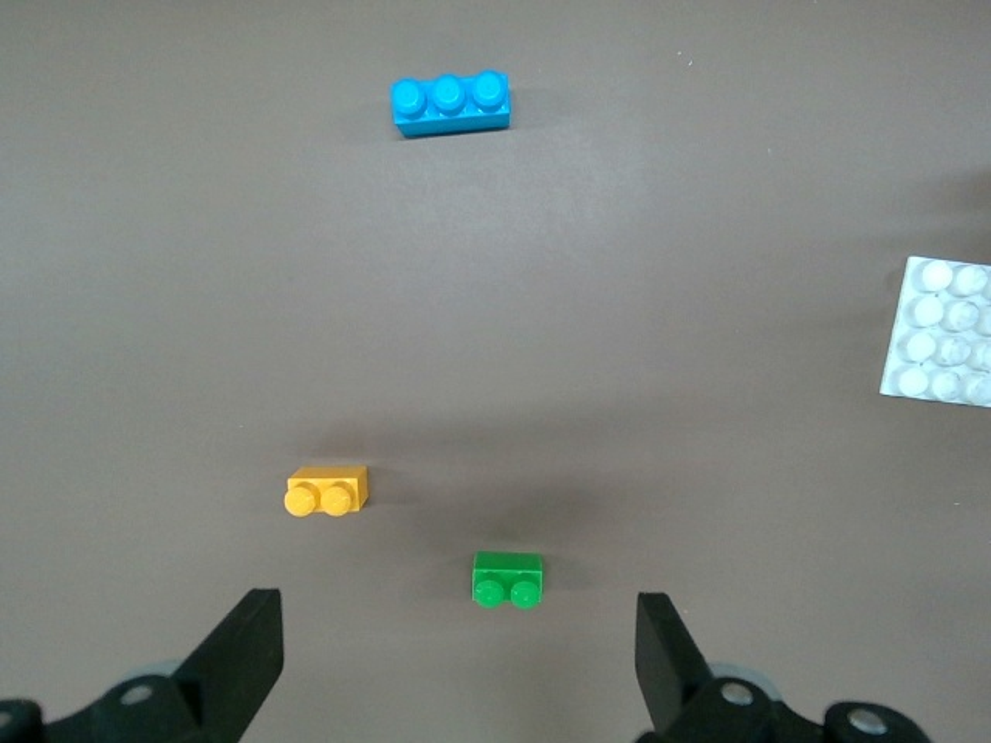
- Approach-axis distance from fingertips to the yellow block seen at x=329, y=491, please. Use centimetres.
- approx. 34.7 centimetres
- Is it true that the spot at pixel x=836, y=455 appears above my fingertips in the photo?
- yes
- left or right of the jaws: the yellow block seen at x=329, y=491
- left
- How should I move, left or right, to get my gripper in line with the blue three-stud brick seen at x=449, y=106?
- left
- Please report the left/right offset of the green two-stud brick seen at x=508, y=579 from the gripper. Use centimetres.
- right: 1.7 centimetres
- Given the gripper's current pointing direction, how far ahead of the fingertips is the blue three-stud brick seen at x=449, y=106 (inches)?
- approx. 13.0 inches
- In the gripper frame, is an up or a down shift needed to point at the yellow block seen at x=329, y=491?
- down
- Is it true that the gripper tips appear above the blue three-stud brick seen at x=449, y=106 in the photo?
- no
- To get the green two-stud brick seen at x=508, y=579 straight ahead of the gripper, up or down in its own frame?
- down
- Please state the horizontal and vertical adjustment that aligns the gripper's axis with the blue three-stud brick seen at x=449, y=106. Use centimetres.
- left: 3.0 centimetres / up: 24.9 centimetres
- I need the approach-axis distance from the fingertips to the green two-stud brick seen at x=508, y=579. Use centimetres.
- approx. 35.9 centimetres
